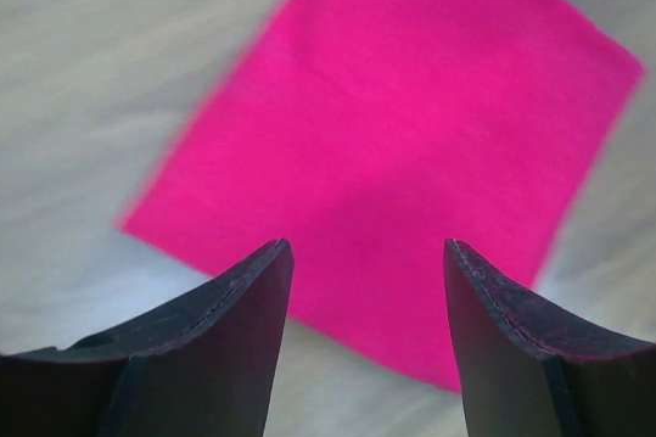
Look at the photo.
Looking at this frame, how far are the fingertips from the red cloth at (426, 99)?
approx. 166 millimetres
